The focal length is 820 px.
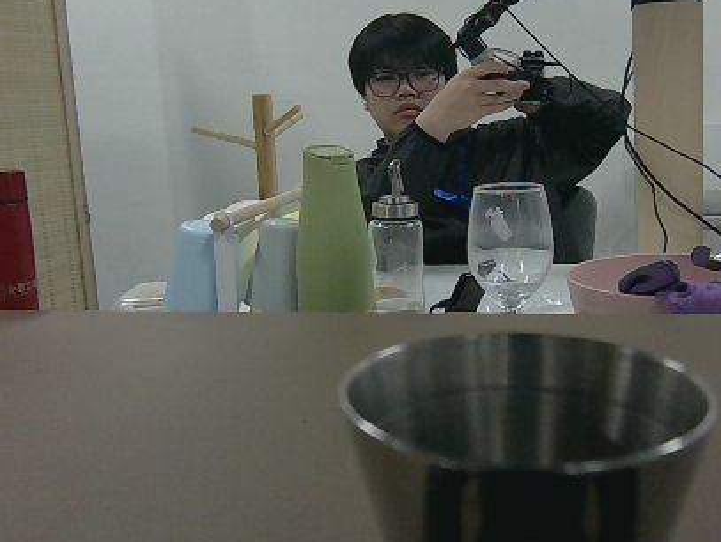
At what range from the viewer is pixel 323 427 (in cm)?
45.4

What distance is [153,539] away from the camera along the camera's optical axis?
1.153 ft

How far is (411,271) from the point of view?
2.944ft

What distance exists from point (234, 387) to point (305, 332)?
119mm

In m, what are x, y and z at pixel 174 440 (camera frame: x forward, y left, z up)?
(0.451, 0.097, -0.089)

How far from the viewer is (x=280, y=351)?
0.594 m

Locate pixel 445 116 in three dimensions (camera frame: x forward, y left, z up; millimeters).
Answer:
(1234, -129, 235)

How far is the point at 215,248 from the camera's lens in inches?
30.66

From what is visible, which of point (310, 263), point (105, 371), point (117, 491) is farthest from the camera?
point (310, 263)

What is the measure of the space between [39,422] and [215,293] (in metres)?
0.311

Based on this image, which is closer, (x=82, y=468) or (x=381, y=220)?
(x=82, y=468)

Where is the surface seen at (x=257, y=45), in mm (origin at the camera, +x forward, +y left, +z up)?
(2557, 317, 700)

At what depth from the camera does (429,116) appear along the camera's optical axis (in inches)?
49.15

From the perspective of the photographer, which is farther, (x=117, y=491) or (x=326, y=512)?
(x=117, y=491)

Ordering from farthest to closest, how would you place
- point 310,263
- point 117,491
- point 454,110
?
point 454,110 → point 310,263 → point 117,491

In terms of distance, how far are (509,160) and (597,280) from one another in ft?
2.197

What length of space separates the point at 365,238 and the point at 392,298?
145mm

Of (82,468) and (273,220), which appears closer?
(82,468)

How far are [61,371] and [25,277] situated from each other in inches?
10.55

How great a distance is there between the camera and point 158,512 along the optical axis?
375 millimetres

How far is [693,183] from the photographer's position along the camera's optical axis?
1.140m

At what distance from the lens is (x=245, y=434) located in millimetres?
452

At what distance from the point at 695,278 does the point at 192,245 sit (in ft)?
1.563
